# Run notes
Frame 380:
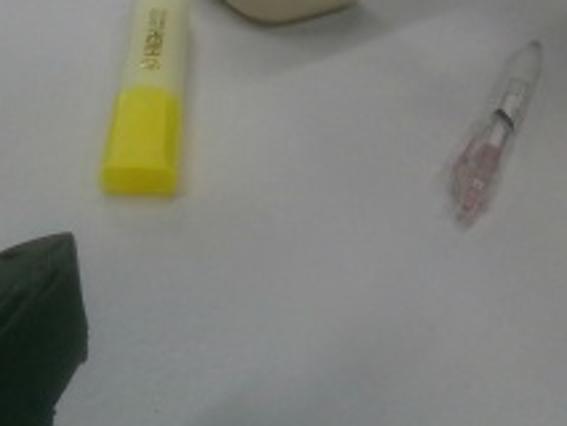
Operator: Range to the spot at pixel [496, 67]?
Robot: approximately 28.4 cm
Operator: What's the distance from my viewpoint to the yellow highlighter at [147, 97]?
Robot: approximately 20.3 cm
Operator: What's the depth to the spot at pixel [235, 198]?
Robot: approximately 19.4 cm
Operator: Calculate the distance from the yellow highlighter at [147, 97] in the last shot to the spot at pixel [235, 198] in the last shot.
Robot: approximately 4.9 cm
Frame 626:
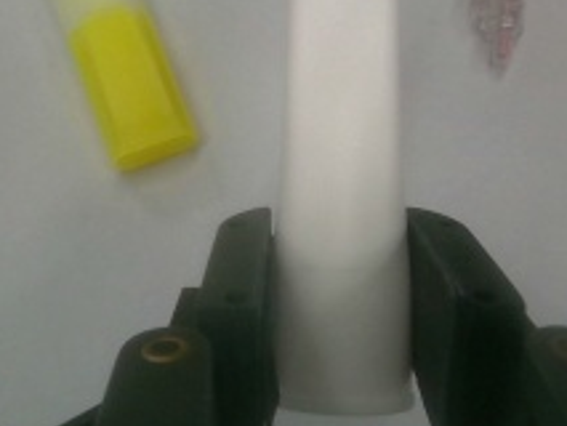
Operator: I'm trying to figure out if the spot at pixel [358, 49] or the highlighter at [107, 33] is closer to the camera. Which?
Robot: the spot at pixel [358, 49]
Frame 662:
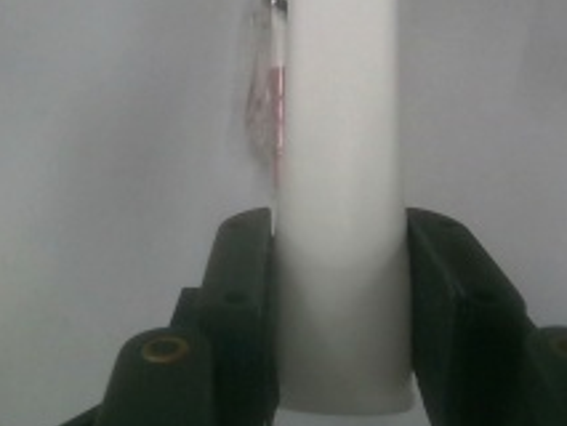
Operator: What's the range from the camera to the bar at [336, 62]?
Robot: approximately 8.8 cm
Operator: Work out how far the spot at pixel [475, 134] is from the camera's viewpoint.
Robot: approximately 18.6 cm
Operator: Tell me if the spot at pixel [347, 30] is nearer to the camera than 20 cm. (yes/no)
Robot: yes
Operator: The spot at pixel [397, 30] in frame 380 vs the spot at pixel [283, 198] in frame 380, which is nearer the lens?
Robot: the spot at pixel [283, 198] in frame 380
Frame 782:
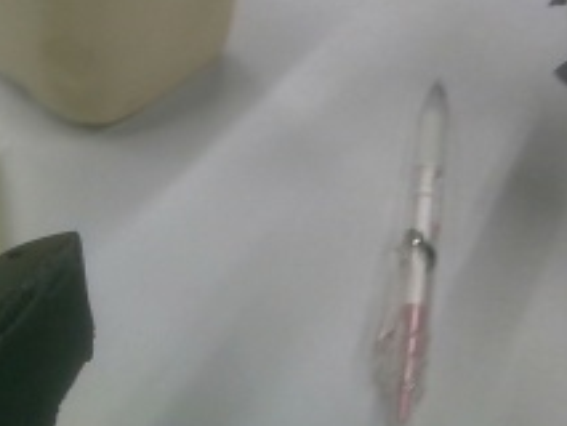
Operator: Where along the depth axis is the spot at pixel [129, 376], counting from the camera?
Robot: approximately 15.8 cm
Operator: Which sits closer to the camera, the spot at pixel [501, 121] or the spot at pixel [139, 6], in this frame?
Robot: the spot at pixel [139, 6]
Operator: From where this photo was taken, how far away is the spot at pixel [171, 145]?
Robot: approximately 20.6 cm
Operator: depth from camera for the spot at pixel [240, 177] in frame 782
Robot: approximately 20.4 cm
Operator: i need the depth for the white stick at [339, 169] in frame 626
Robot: approximately 8.4 cm
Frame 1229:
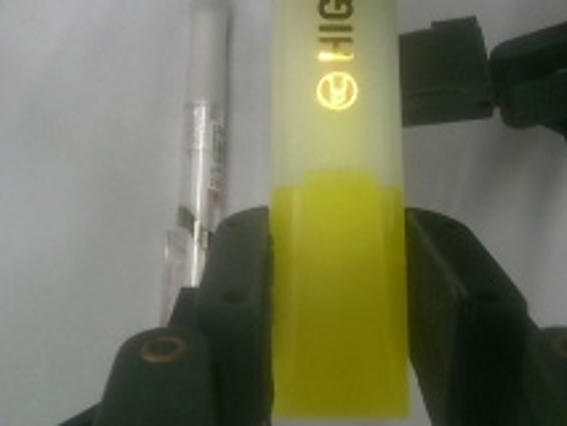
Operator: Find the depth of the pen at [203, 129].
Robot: approximately 16.2 cm
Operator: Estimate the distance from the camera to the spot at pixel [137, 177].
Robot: approximately 16.4 cm
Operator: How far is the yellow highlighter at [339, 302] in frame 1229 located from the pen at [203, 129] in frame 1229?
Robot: approximately 9.3 cm
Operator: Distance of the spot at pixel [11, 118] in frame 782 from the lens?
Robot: approximately 19.8 cm
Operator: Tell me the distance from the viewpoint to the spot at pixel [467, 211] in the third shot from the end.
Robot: approximately 17.8 cm
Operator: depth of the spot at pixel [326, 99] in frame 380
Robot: approximately 24.3 cm
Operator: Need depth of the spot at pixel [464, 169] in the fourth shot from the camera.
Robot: approximately 22.8 cm
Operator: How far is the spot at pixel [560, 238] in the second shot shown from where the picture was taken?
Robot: approximately 17.2 cm
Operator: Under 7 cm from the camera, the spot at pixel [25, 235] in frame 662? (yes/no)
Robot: no
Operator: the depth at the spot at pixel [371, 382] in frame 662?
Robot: approximately 8.2 cm
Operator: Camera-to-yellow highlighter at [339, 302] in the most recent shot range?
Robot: approximately 8.2 cm
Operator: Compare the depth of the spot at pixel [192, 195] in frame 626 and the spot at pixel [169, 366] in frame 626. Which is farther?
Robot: the spot at pixel [192, 195] in frame 626
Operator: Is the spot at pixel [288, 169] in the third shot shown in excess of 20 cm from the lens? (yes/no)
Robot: no
